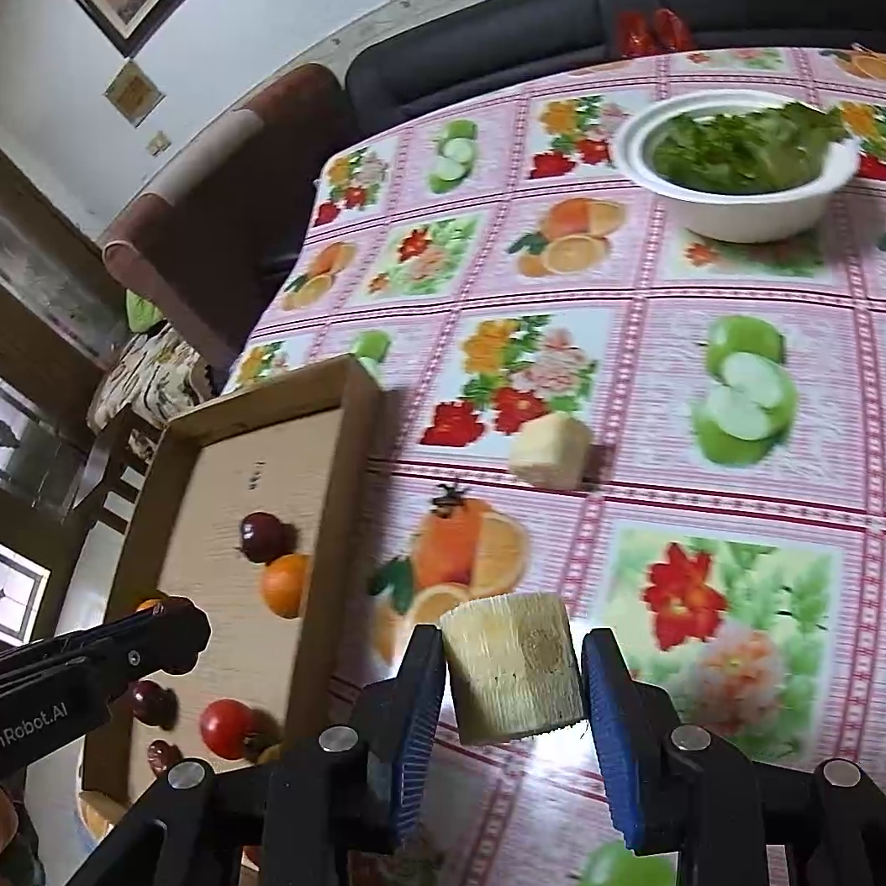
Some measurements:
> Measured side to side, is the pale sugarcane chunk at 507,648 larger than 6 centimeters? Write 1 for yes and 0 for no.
0
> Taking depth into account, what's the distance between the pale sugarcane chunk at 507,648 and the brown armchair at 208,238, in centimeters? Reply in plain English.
The distance is about 144.5 centimeters.
